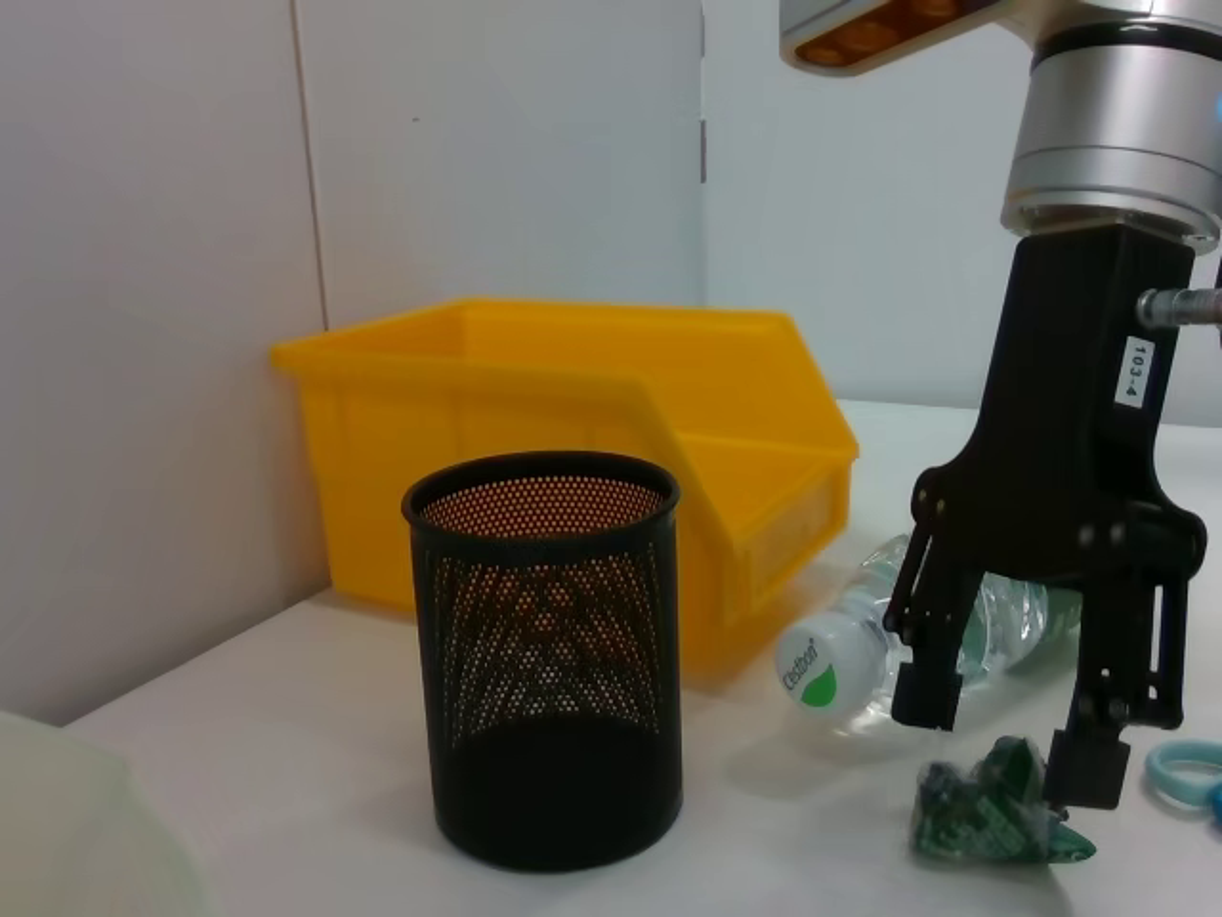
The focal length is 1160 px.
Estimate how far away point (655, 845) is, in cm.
34.7
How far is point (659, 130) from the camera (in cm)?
80.2
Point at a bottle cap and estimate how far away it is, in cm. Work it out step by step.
Location: (829, 660)
Edges: (790, 628), (869, 700)
Size in pixels = √((869 − 790)² + (700 − 628)²) = 107 px
Physical size ≈ 3.4 cm
Depth = focal length × physical size / size in pixels = 1160 × 3.4 / 107 = 36.9 cm
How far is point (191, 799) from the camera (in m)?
0.385
